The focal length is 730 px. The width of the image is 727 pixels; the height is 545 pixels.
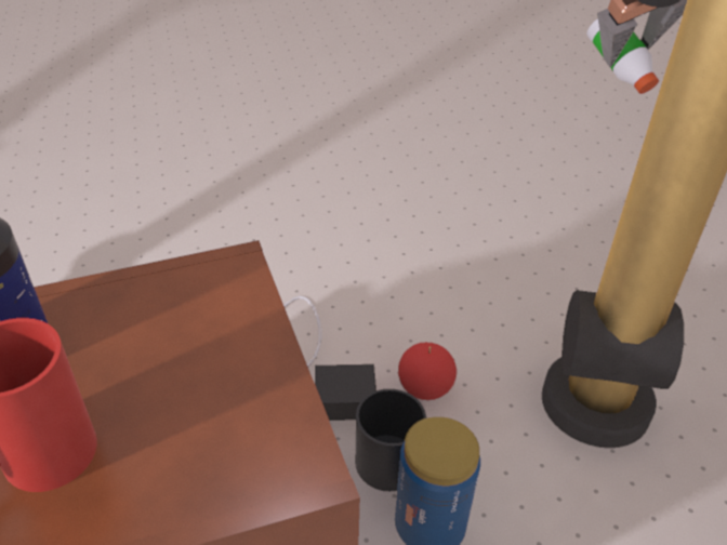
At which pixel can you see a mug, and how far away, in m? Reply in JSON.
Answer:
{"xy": [387, 426], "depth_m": 0.899}

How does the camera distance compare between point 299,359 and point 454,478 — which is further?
point 454,478

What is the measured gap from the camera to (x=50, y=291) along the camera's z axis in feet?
2.057

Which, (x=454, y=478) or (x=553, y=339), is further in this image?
(x=553, y=339)

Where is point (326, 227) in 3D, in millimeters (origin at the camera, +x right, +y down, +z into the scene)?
(-63, -76, 1225)

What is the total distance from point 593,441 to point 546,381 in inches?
3.59

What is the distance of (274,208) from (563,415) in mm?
607

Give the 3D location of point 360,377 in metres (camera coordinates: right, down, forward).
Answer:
(-0.004, 0.135, 0.937)

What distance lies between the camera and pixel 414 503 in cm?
74.0

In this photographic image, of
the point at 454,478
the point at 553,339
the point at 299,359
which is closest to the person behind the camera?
the point at 299,359

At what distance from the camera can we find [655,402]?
3.032 ft

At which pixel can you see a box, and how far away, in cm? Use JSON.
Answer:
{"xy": [344, 388], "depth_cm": 92.3}

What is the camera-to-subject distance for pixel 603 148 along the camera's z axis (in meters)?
1.421

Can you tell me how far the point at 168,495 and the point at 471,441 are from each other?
1.130 feet

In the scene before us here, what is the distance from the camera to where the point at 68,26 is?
1824 millimetres

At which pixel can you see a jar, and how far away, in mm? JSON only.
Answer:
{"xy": [436, 482], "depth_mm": 706}

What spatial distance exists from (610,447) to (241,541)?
22.72 inches

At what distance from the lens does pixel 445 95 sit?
157.1 cm

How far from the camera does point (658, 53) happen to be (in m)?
1.730

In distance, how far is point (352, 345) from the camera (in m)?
1.028
